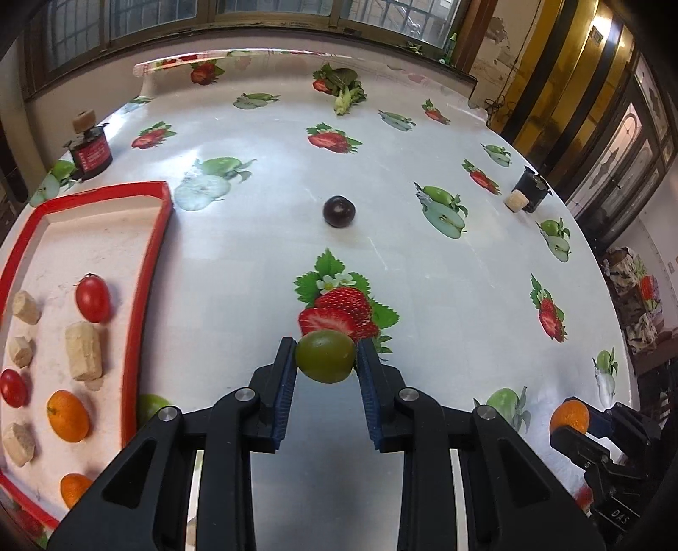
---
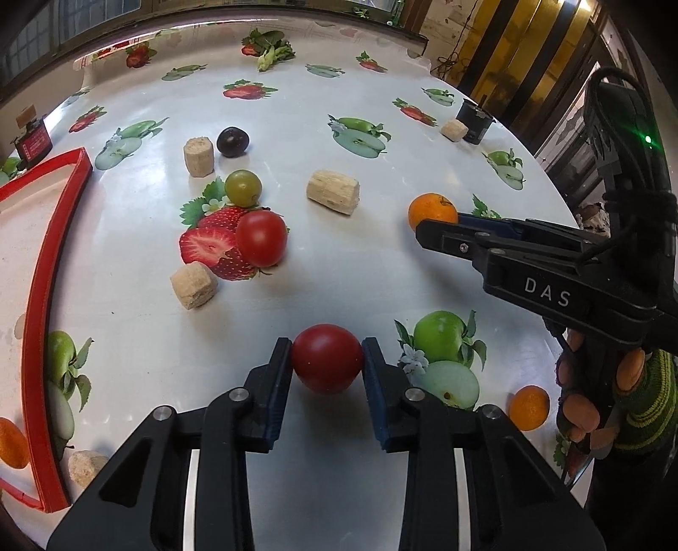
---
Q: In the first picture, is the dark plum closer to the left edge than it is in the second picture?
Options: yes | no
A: no
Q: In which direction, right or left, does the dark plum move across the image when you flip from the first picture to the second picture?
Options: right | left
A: left
